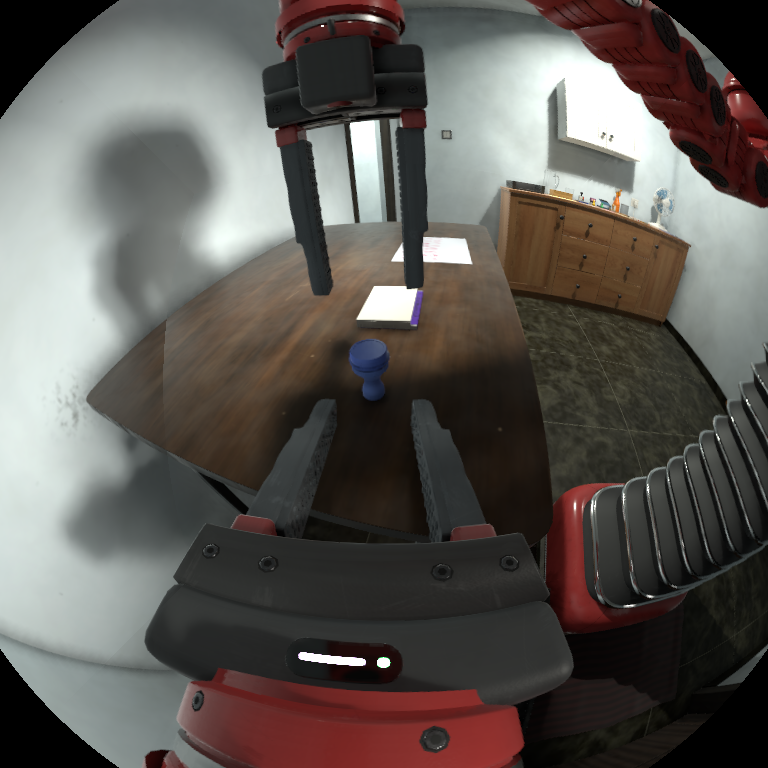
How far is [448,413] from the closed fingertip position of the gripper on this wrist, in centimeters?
6.8

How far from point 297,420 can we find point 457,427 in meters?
0.122

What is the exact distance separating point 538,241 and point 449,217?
2.827 ft

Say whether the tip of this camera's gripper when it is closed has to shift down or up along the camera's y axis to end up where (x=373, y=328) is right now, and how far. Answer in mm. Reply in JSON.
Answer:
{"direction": "up", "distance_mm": 78}

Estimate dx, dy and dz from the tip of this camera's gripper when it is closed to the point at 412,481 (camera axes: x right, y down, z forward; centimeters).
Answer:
(2.4, 4.4, 0.1)

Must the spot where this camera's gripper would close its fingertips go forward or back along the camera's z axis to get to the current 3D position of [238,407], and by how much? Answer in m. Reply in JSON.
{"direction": "forward", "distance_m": 0.061}

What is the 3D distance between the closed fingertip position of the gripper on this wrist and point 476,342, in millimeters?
158

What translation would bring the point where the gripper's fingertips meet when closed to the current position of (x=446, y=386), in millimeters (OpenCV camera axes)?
(58, -15, 62)

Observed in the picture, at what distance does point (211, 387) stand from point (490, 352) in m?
0.284

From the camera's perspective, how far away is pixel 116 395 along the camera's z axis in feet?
0.849

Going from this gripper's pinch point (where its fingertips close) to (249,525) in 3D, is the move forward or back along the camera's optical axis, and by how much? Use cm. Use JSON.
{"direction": "back", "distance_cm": 10.1}

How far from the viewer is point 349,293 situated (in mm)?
384

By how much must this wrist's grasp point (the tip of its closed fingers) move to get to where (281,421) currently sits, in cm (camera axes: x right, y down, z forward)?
(-7.6, 1.3, 4.6)

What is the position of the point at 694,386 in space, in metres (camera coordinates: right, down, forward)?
(2.191, 0.018, 1.103)

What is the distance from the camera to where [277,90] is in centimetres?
7.7

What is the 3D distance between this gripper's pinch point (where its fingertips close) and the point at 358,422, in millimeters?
44

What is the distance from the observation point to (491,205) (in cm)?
197.2

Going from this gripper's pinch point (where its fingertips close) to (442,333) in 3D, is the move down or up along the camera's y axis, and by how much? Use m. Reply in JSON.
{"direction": "up", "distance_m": 0.070}

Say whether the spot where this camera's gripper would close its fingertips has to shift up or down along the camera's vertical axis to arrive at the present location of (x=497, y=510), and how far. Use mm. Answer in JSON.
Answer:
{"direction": "down", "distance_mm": 59}

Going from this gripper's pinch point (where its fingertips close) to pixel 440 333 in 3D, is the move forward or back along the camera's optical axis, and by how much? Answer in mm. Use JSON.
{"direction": "forward", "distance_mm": 123}
